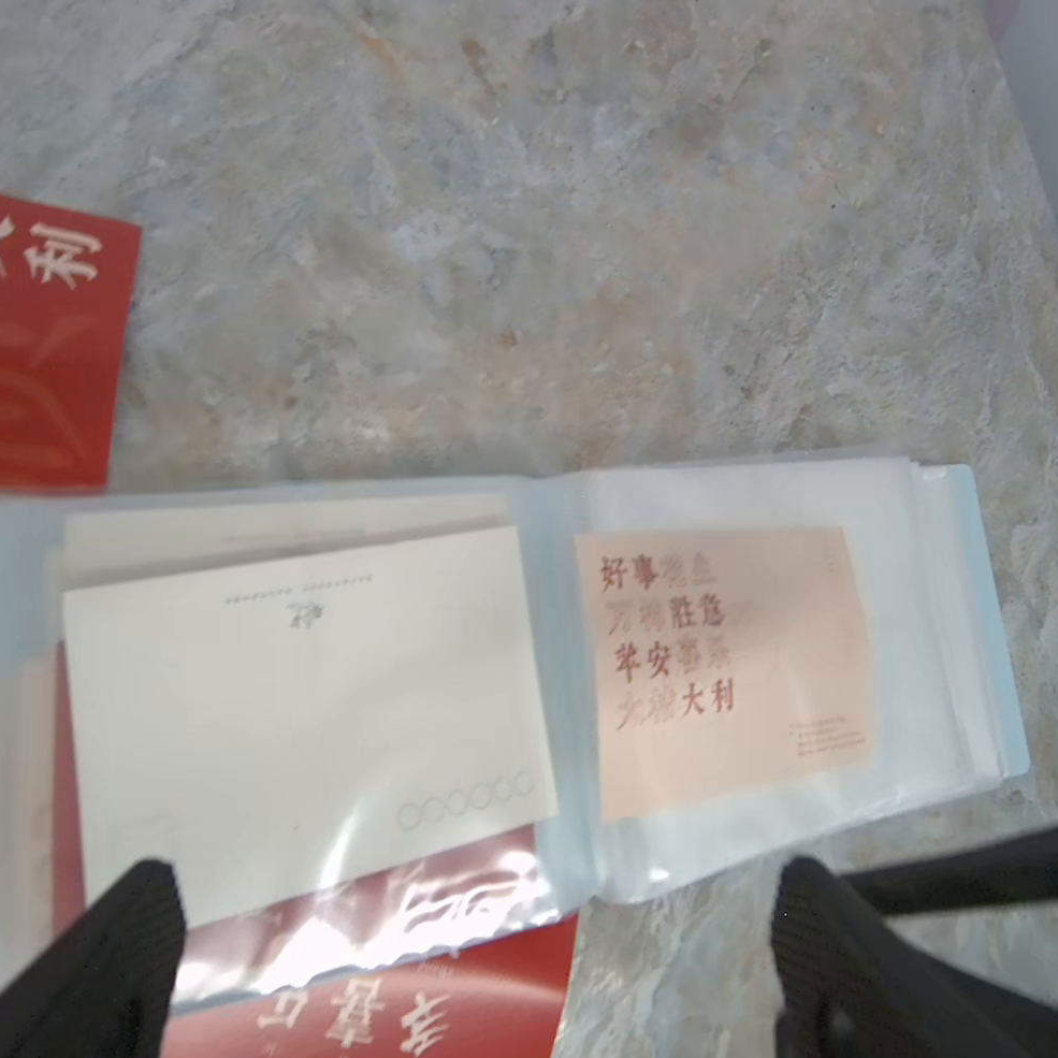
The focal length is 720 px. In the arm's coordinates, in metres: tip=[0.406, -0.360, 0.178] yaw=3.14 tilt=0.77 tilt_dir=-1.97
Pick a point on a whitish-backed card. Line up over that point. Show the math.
Whitish-backed card: at (301, 711)
Going straight down, the gripper lands at: (322, 756)
Gap right in the image ≈ -0.007 m
Gap up in the image ≈ 0.012 m
Image right, in the arm's axes = (cos(yaw), sin(yaw)) = (cos(3.14), sin(3.14)) = (-1.000, 0.002)
Image up, in the arm's axes = (-sin(yaw), cos(yaw)) = (-0.002, -1.000)
Move = gap right × image right + gap up × image up = -0.007 × (-1.000, 0.002) + 0.012 × (-0.002, -1.000) = (0.007, -0.012) m
Goal = tip + move = (0.406, -0.360) + (0.007, -0.012) = (0.413, -0.372) m
Distance to move = √(0.007² + (-0.012)²) = 0.014 m
Lined up already (within 0.02 m)? 0.014 < 0.02, so yes
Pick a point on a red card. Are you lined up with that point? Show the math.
Red card: at (389, 1026)
Going straight down, the gripper lands at: (322, 756)
Gap right in the image ≈ 0.029 m
Gap up in the image ≈ -0.082 m
Image right, in the arm's axes = (cos(yaw), sin(yaw)) = (cos(3.14), sin(3.14)) = (-1.000, 0.002)
Image up, in the arm's axes = (-sin(yaw), cos(yaw)) = (-0.002, -1.000)
Move = gap right × image right + gap up × image up = 0.029 × (-1.000, 0.002) + (-0.082) × (-0.002, -1.000) = (-0.029, 0.082) m
Goal = tip + move = (0.406, -0.360) + (-0.029, 0.082) = (0.377, -0.278) m
Distance to move = √((-0.029)² + 0.082²) = 0.087 m
Lined up (within 0.02 m)? 0.087 ≥ 0.02, so no
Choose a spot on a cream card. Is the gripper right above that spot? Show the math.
Cream card: at (726, 669)
Going straight down, the gripper lands at: (322, 756)
Gap right in the image ≈ 0.156 m
Gap up in the image ≈ 0.022 m
Image right, in the arm's axes = (cos(yaw), sin(yaw)) = (cos(3.14), sin(3.14)) = (-1.000, 0.002)
Image up, in the arm's axes = (-sin(yaw), cos(yaw)) = (-0.002, -1.000)
Move = gap right × image right + gap up × image up = 0.156 × (-1.000, 0.002) + 0.022 × (-0.002, -1.000) = (-0.156, -0.022) m
Goal = tip + move = (0.406, -0.360) + (-0.156, -0.022) = (0.250, -0.382) m
Distance to move = √((-0.156)² + (-0.022)²) = 0.158 m
Lined up (within 0.02 m)? 0.158 ≥ 0.02, so no
